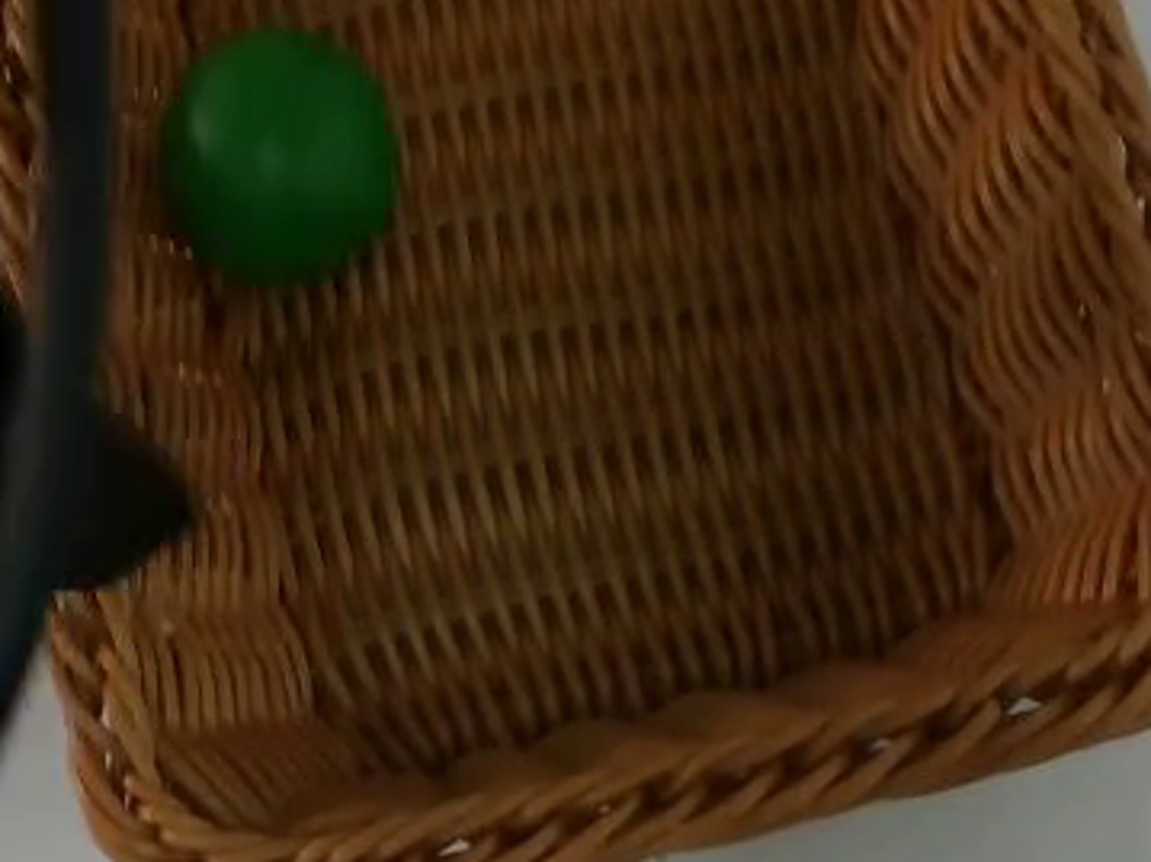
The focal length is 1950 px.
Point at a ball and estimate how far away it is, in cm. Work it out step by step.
Pixel: (283, 149)
Endpoints: (278, 27), (278, 283)
Size in the image = 283 - 27 = 256 px
True size ≈ 4.5 cm
Distance = focal length × true size / size in the image = 1950 × 4.5 / 256 = 34.3 cm
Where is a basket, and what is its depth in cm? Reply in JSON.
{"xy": [684, 754], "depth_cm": 29.2}
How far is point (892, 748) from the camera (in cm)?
28.9
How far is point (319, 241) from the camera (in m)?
0.353
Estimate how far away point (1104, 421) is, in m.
0.323
